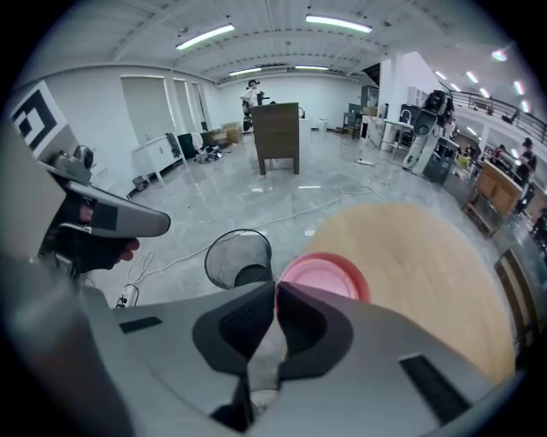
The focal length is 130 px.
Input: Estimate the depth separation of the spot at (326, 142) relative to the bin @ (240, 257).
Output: Approx. 2.05 m.
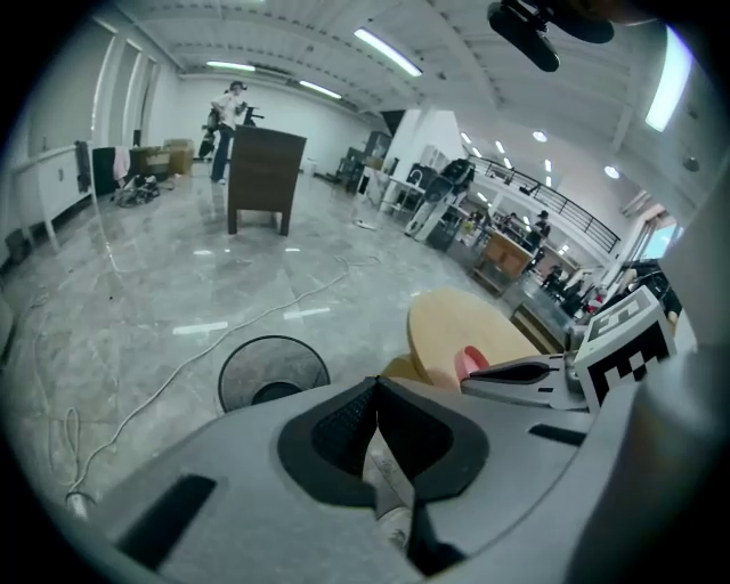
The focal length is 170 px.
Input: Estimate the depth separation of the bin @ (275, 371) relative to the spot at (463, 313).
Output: Approx. 0.11 m.
